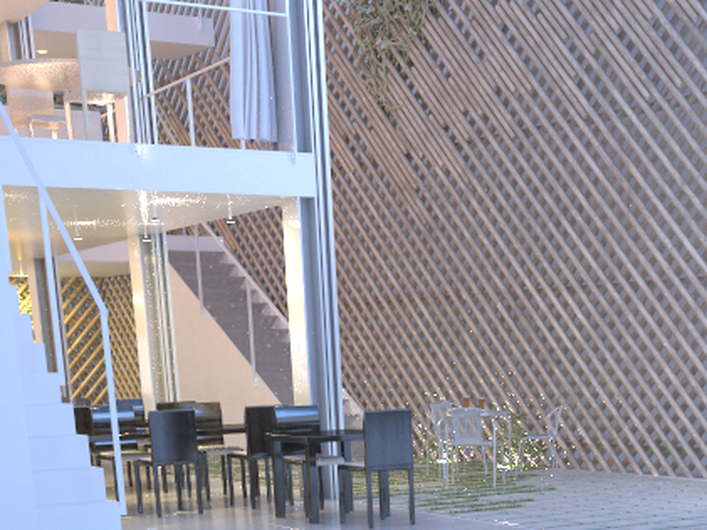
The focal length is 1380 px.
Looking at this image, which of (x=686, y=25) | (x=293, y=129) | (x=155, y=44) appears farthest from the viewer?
(x=155, y=44)

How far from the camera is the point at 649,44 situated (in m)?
7.02

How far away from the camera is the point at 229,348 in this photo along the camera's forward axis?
912 centimetres

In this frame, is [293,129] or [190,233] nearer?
[293,129]

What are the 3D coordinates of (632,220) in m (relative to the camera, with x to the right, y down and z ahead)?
(1.33, -0.20, 7.06)

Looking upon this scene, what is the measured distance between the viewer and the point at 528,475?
6.93 metres

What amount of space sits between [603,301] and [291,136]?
1898 millimetres

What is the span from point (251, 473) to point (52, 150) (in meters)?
1.37

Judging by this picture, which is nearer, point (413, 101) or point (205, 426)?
point (205, 426)

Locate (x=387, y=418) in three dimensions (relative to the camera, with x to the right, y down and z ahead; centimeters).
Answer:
(11, 52, 507)

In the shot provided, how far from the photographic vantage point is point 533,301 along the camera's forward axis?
32.2ft

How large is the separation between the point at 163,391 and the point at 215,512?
2119 millimetres

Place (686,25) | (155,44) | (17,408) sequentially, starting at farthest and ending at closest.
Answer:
(155,44) → (686,25) → (17,408)

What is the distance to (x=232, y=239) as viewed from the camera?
10131 mm

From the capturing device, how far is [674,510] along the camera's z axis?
5.25 meters

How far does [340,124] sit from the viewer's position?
9093mm

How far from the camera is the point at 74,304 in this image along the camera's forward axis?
40.8ft

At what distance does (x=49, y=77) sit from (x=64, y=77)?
61 mm

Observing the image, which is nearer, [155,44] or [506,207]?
[506,207]

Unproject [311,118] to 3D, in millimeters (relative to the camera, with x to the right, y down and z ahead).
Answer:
(-159, -541, 6220)

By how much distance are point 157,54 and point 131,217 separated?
3.82m

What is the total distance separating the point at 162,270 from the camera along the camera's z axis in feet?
25.8

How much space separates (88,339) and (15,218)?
4938mm
